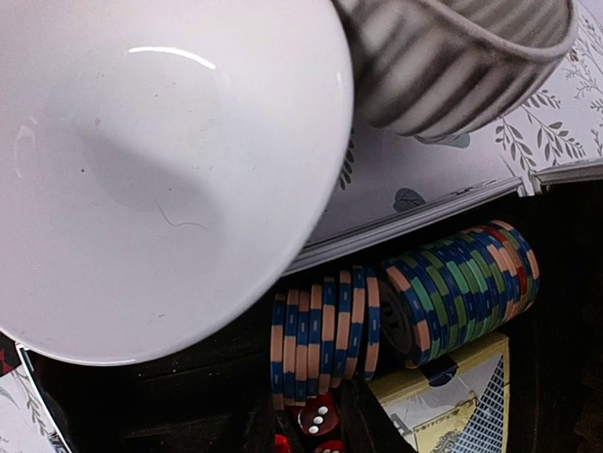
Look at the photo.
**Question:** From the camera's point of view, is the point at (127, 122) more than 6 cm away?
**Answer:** Yes.

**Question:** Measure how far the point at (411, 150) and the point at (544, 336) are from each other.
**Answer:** Roughly 10 cm.

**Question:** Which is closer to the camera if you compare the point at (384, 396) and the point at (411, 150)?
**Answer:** I'd say the point at (384, 396).

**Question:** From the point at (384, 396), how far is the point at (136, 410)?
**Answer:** My estimate is 10 cm.

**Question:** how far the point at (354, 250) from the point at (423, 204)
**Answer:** It's about 4 cm.

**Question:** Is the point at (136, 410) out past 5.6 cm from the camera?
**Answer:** Yes.

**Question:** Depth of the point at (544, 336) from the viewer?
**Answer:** I'd estimate 11 cm.

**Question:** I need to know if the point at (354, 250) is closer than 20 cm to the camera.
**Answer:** Yes.

